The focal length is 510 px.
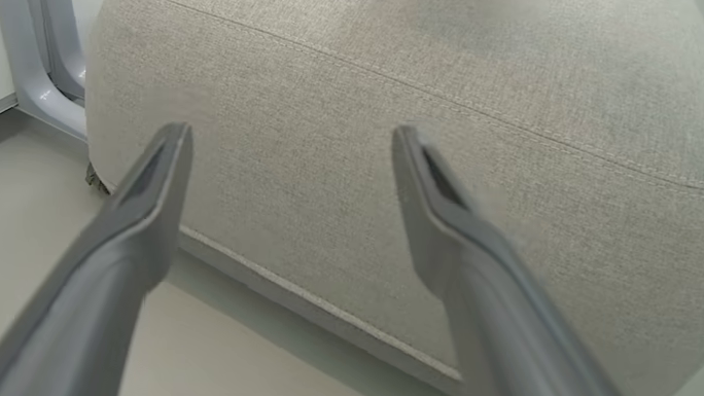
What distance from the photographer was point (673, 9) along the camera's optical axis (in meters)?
0.48

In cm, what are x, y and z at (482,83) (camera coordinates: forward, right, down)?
(34.7, 8.8, -7.8)

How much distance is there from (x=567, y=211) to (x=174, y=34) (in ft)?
1.01

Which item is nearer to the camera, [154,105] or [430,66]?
[430,66]

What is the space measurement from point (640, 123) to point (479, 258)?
31.7cm

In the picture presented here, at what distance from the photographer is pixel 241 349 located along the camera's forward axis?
1.767ft

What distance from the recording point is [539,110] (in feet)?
1.12

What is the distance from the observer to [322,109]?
35.7 cm

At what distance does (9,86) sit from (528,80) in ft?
2.08

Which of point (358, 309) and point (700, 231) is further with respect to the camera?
point (358, 309)

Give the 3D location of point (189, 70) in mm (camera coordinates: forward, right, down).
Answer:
(376, -126, -100)

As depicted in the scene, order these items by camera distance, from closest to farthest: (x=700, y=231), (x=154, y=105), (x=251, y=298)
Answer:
(x=700, y=231) < (x=154, y=105) < (x=251, y=298)

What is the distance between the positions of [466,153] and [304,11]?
0.16m

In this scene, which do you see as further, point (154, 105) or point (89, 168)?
point (89, 168)

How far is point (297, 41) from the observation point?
1.179ft

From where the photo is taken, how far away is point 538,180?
338mm

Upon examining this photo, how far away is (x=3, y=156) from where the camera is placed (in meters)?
0.63

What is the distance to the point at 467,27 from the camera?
14.71 inches

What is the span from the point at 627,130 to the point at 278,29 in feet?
0.80

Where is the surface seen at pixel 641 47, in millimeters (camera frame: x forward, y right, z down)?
(398, 220, -115)

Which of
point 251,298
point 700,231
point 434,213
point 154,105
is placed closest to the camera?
point 434,213

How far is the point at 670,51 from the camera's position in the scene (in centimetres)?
40.8

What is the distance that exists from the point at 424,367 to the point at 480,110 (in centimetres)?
24.6
